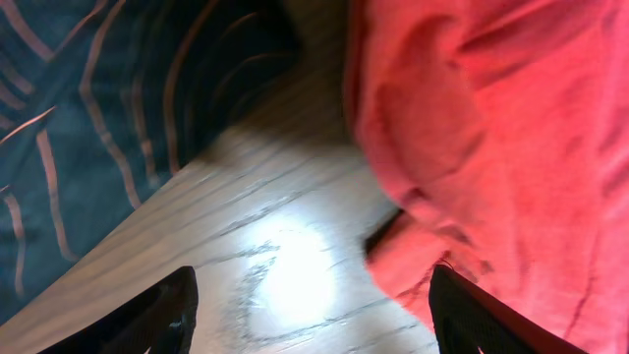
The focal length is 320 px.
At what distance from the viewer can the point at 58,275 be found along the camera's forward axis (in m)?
0.147

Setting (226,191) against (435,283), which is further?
(226,191)

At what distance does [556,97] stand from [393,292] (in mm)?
110

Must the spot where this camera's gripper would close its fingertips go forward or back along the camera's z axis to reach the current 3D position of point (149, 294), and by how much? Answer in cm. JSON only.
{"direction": "back", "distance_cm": 2.1}

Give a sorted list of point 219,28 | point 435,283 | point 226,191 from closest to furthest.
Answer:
point 435,283
point 219,28
point 226,191

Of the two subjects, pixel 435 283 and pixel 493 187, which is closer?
pixel 435 283

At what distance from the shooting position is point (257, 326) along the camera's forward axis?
0.536 feet

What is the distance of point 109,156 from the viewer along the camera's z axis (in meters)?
0.131

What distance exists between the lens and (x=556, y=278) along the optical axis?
0.501 ft

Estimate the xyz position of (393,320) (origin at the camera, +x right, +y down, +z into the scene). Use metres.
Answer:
(0.043, 0.075, 0.165)

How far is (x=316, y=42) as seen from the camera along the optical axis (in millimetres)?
129

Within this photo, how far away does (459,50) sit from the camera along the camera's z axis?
0.123 m

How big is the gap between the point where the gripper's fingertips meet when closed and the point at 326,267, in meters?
0.063

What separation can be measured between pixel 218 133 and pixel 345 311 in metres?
0.108

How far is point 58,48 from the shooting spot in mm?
121

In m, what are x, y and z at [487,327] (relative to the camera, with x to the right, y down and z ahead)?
(0.036, 0.031, 0.065)

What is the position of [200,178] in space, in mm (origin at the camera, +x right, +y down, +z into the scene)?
(-50, 1, 142)

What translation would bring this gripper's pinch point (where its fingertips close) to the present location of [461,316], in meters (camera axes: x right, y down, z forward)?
(0.036, -0.001, -0.018)

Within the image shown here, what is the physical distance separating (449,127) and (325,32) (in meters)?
0.061

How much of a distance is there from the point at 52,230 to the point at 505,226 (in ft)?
0.633

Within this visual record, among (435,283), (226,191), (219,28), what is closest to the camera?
(435,283)

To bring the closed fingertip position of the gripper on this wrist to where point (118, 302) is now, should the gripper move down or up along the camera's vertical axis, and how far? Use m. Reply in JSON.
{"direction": "down", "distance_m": 0.028}

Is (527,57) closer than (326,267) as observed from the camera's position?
Yes

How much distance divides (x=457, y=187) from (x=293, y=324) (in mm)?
106

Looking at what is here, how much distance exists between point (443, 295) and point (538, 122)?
9.4 cm

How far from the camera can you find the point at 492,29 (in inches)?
4.75

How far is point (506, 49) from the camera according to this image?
0.404 feet
